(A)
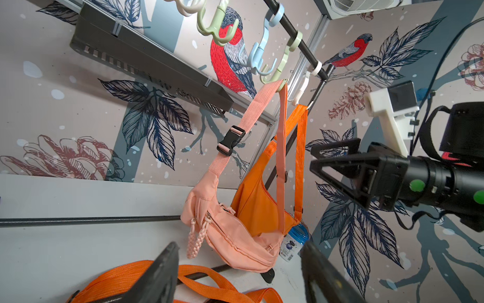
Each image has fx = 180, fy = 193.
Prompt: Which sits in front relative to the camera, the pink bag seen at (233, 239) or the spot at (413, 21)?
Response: pink bag seen at (233, 239)

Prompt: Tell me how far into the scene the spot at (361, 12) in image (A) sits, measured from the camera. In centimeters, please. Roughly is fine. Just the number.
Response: 72

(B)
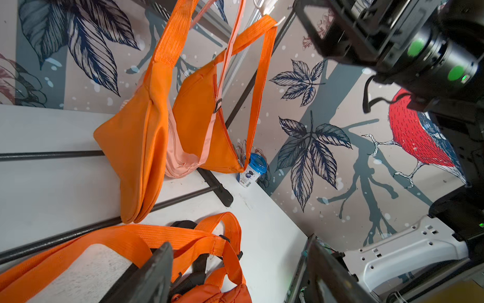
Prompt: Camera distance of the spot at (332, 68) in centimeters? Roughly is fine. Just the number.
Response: 62

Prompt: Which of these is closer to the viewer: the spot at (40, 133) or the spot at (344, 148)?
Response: spot at (40, 133)

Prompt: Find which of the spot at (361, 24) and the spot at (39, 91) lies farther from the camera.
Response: spot at (39, 91)

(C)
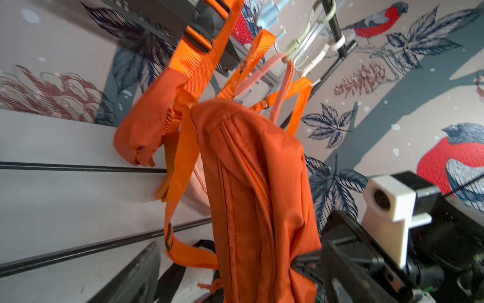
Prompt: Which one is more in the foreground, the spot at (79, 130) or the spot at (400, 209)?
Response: spot at (400, 209)

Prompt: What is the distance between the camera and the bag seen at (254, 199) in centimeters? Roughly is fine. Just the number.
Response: 18

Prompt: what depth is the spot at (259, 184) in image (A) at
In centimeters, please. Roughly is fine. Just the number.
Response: 48

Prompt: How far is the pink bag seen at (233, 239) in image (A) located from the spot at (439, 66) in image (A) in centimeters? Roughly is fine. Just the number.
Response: 76

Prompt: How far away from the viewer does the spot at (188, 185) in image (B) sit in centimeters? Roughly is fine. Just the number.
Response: 53

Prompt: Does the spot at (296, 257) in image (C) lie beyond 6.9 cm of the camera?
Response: yes

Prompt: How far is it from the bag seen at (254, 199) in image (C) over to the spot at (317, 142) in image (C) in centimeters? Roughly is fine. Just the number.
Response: 66

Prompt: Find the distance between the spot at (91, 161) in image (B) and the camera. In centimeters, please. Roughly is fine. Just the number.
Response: 40

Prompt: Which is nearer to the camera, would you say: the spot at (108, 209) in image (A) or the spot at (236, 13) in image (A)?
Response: spot at (108, 209) in image (A)

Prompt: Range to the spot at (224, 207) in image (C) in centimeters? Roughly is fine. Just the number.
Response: 18

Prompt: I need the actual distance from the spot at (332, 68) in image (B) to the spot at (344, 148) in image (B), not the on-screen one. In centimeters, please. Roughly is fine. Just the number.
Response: 26

